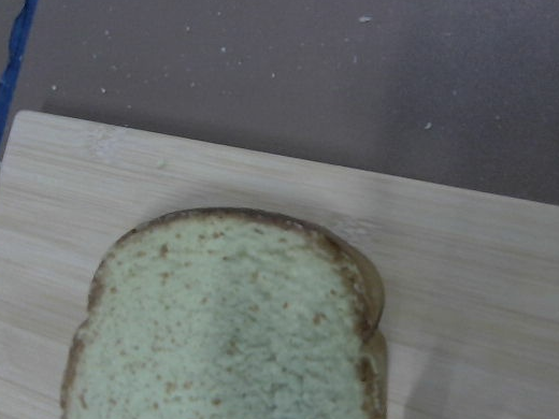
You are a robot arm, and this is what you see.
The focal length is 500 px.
[INFO] camera-to-spot at pixel (180, 328) distance (m): 0.168
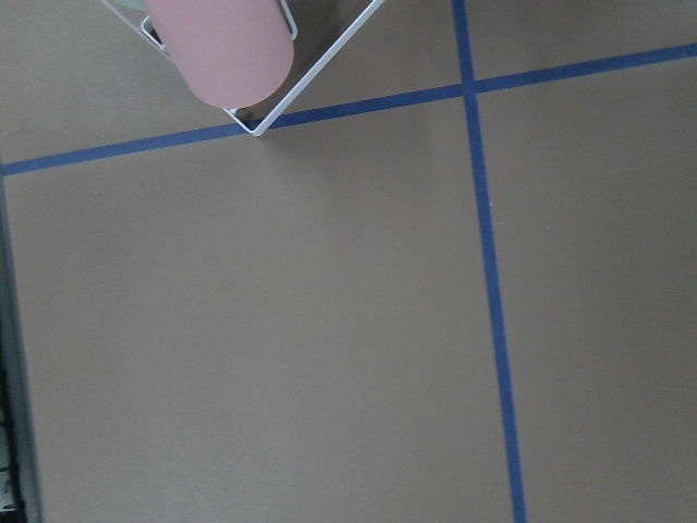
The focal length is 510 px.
[INFO] camera-to-spot at pixel (502, 417) distance (m): 0.401
